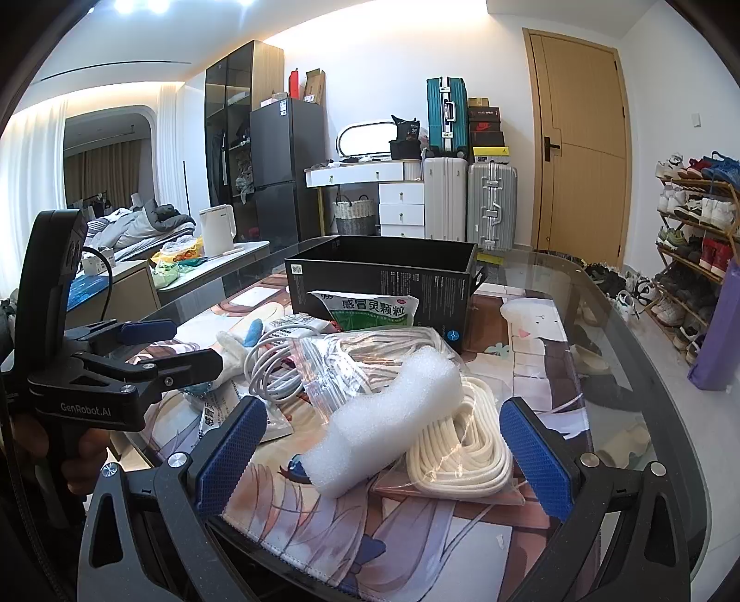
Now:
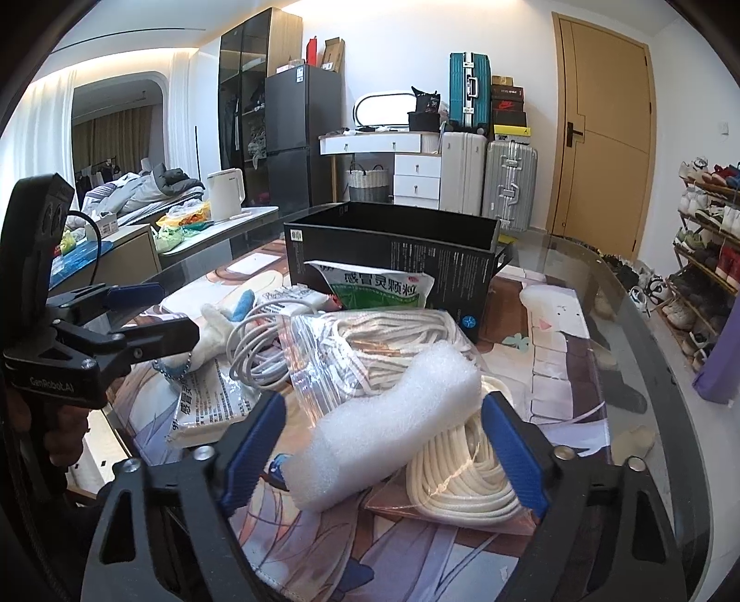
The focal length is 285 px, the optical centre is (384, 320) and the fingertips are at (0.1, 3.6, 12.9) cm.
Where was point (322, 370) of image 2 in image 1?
[330, 379]
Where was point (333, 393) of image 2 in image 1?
[341, 397]
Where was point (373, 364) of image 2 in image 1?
[372, 372]
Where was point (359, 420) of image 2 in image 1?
[364, 411]
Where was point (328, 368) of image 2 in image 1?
[335, 378]
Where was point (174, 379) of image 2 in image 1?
[197, 397]
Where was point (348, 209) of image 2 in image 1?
[340, 242]
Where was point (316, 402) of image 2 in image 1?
[327, 405]
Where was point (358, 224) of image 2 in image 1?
[350, 256]
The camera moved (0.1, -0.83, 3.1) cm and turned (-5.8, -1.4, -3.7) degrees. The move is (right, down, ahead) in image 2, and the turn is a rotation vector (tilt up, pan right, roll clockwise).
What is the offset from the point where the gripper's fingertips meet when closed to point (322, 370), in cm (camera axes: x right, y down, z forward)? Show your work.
Same point in image 1: (330, 379)
Lens distortion: small
With the camera's turn undone = (330, 379) rotated by (5.8, 1.4, 3.7) degrees = (335, 346)
Parallax in y = 346 − 370 = -24 px
Pixels from centre = 346 − 320 = 26 px
Depth = (focal length × move down − pixels from centre × move ahead) ÷ parallax = (285 × (-0.83) − 26 × 3.1) ÷ (-24) = (-236.55 − 80.6) ÷ (-24) = -317.15 ÷ (-24) = 13.2 cm
Right of the camera = (x − centre x) × depth ÷ focal length = (322 − 384) × 13.2 ÷ 285 = -2.9 cm
Down from the camera = (y − centre y) × depth ÷ focal length = (370 − 320) × 13.2 ÷ 285 = 2.3 cm
Offset = (right, down, depth) − fingertips = (-2.9, 2.3, 13.2) − (0.1, 3.6, 12.9) = (-3.0, -1.3, 0.3) cm
Is that point where the fingertips would close? maybe
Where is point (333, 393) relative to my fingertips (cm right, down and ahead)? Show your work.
Same point in image 1: (341, 397)
Lens distortion: small
With the camera's turn undone = (341, 397) rotated by (5.8, 1.4, 3.7) degrees = (345, 364)
Parallax in y = 364 − 393 = -29 px
Pixels from centre = 364 − 320 = 44 px
Depth = (focal length × move down − pixels from centre × move ahead) ÷ parallax = (285 × (-0.83) − 44 × 3.1) ÷ (-29) = (-236.55 − 136.4) ÷ (-29) = -372.95 ÷ (-29) = 12.9 cm
Right of the camera = (x − centre x) × depth ÷ focal length = (333 − 384) × 12.9 ÷ 285 = -2.3 cm
Down from the camera = (y − centre y) × depth ÷ focal length = (393 − 320) × 12.9 ÷ 285 = 3.3 cm
Offset = (right, down, depth) − fingertips = (-2.3, 3.3, 12.9) − (0.1, 3.6, 12.9) = (-2.4, -0.3, 0.0) cm
Is that point where the fingertips would close? maybe
